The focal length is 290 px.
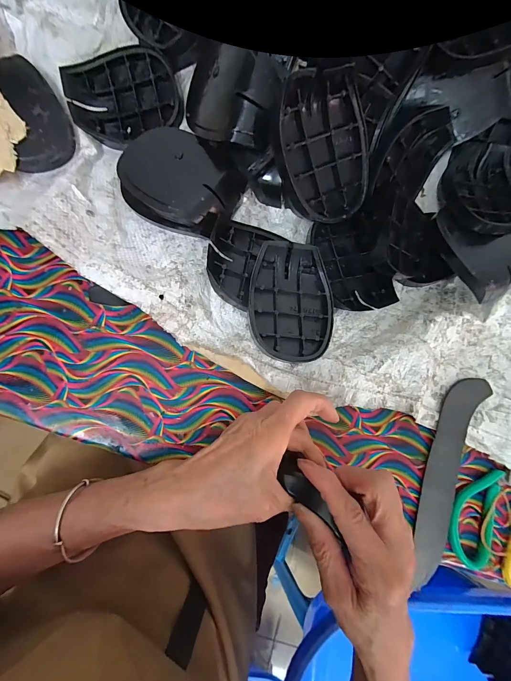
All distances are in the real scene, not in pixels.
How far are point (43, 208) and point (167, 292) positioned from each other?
142 millimetres

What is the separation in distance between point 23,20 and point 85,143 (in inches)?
5.59

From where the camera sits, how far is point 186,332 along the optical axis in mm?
309

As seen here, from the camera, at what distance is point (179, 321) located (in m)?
0.307

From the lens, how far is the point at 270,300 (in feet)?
1.037

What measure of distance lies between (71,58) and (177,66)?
0.384ft

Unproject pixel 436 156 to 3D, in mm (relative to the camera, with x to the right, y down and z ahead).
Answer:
(215, -219, 344)

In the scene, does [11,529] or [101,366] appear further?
[101,366]

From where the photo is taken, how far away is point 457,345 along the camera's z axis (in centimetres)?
35.8

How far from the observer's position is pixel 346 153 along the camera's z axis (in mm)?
288

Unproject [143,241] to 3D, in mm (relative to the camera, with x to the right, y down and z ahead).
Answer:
(-124, -110, 321)

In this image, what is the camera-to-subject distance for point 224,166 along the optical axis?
30.8 centimetres

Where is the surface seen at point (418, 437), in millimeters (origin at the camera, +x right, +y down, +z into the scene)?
(188, 112, 333)

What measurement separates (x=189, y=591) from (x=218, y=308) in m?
0.314

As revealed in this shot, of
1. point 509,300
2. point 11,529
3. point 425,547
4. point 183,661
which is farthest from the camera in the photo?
point 509,300

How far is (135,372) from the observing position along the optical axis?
302 mm

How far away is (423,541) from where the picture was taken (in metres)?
0.320

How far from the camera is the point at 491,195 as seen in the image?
341 mm

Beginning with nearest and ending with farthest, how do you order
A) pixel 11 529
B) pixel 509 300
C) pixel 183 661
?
pixel 11 529 < pixel 183 661 < pixel 509 300

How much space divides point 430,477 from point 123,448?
33.2cm

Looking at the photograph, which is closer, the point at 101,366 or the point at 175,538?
the point at 101,366

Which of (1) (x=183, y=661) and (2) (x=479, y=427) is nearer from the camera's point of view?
(1) (x=183, y=661)

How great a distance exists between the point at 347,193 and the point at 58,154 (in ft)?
1.049
